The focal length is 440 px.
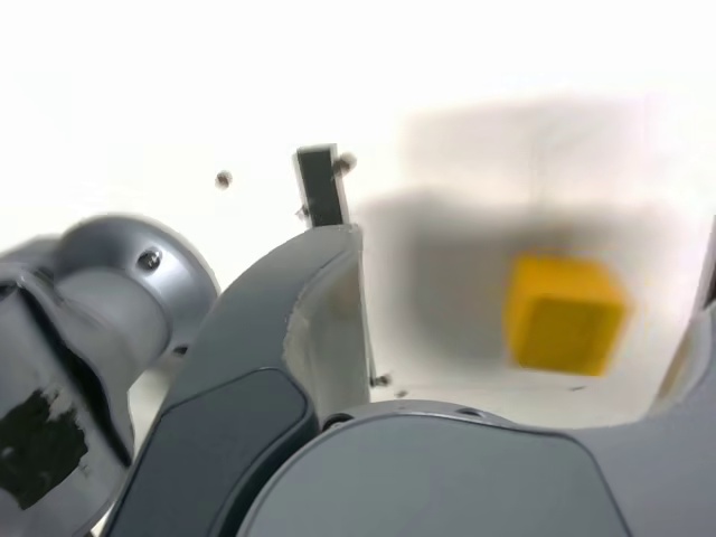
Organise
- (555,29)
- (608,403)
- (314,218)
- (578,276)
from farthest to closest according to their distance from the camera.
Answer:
(608,403) → (314,218) → (578,276) → (555,29)

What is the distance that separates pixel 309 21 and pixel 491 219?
12.2cm

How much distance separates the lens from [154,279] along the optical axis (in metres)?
0.240

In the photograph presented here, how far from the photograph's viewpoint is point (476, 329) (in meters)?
0.243

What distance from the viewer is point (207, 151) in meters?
0.220

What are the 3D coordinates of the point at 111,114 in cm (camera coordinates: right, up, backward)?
(-12.3, 7.8, -21.9)

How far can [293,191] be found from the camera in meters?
0.222

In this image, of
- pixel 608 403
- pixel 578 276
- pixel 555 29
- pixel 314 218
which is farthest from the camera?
pixel 608 403

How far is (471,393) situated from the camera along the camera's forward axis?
26.5cm

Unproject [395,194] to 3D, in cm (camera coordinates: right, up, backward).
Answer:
(2.0, 3.7, -21.4)

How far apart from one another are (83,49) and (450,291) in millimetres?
216

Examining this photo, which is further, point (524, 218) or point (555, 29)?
point (524, 218)

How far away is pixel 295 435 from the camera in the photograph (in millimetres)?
64

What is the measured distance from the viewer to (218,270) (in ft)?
0.827

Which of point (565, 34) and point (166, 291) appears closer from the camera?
point (565, 34)

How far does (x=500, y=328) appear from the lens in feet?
0.786

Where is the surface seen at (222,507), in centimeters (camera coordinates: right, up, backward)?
(-1.7, -3.1, -5.7)

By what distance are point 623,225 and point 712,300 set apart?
6.2 cm

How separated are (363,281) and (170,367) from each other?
140 millimetres

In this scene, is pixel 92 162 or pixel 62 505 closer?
pixel 62 505

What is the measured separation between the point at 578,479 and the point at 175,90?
0.222 m

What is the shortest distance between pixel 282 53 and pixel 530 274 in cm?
15.1

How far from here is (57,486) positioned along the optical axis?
0.577 feet
